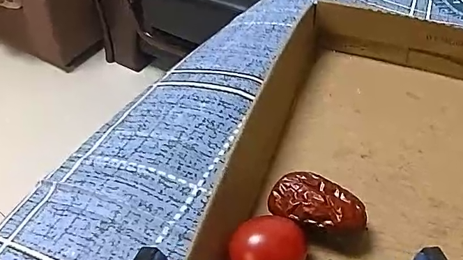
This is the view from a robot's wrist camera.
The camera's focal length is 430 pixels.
Facing the lens head-on, would the red date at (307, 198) be off to your right or left?
=> left
If the camera pans steadily, which direction, right or left, makes the red date drop out of view soonest?
=> left
